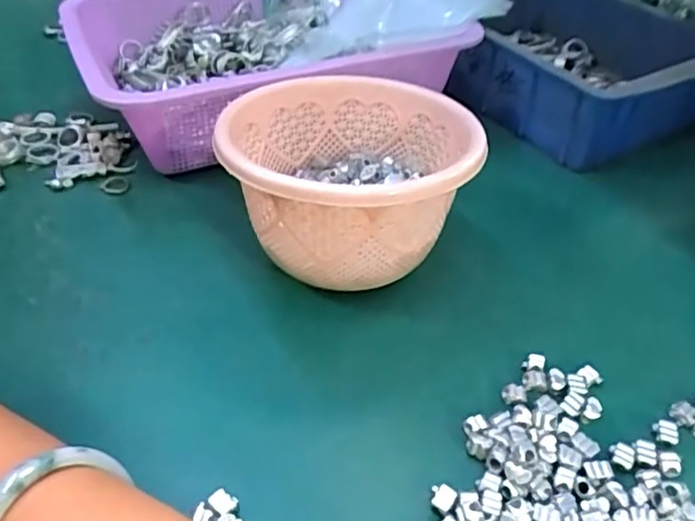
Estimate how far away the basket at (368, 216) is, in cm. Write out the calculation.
Edge pixels: (213, 148), (488, 148)
Real size ≈ 16.8 cm
Size in the image = 488 − 213 = 275 px
Focal length ≈ 610 px
Distance = focal length × real size ÷ size in the image = 610 × 16.8 ÷ 275 = 37.3 cm
